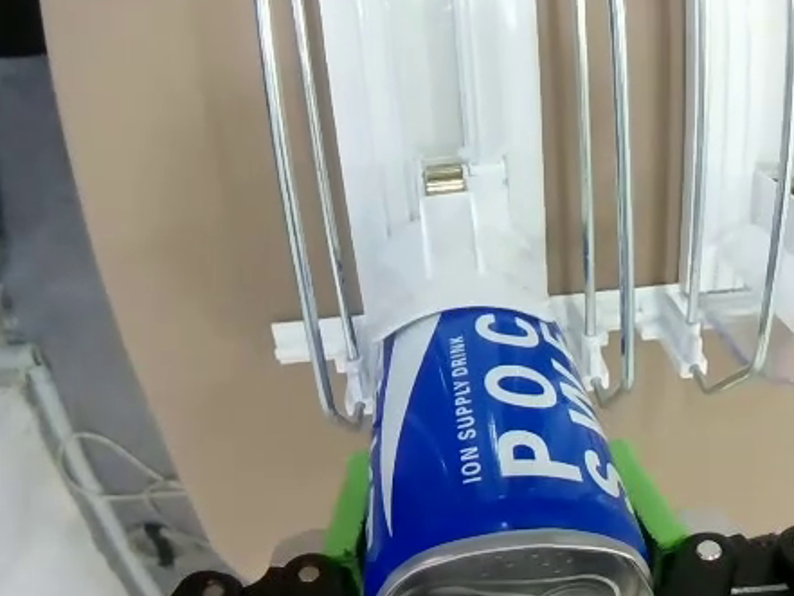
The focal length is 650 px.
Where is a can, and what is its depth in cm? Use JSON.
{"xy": [508, 575], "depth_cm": 9.6}
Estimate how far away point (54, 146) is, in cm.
104.3
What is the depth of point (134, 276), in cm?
21.8
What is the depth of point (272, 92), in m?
0.194
